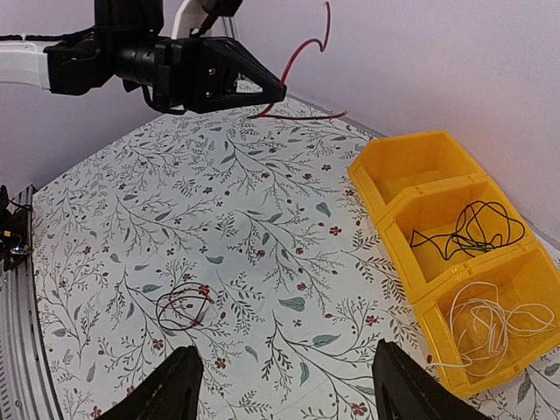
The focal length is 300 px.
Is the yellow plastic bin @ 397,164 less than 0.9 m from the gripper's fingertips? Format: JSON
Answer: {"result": true}
